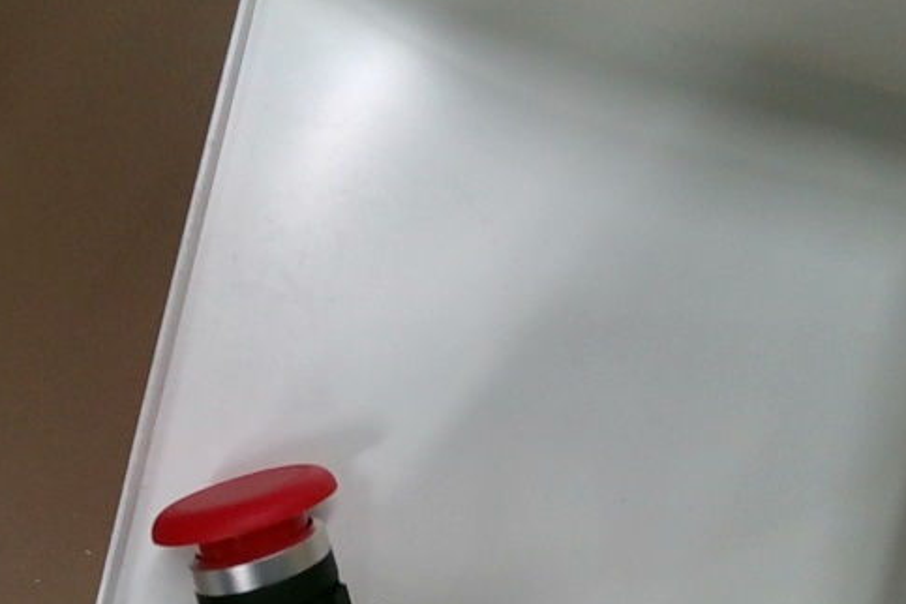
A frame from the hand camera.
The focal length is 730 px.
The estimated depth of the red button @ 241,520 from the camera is 14.0 cm.
